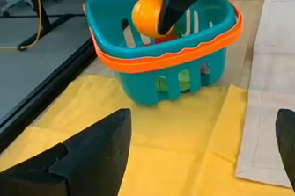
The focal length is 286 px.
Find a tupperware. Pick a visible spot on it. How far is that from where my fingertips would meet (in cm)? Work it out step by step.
Where the fingertips would meet: at (206, 122), depth ~ 11.0 cm
Tupperware: at (164, 52), depth ~ 28.1 cm
Forward = object depth - fingertip depth = 28.1 - 11.0 = 17.1 cm
Right of the fingertips ~ -2.5 cm
Down from the fingertips ~ -3.9 cm
Distance = sqrt(forward**2 + right**2 + down**2) = sqrt(17.1**2 + (-2.5)**2 + (-3.9)**2) = 17.7 cm
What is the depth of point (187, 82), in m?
0.326
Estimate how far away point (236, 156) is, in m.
0.265
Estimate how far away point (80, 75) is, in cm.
43.0
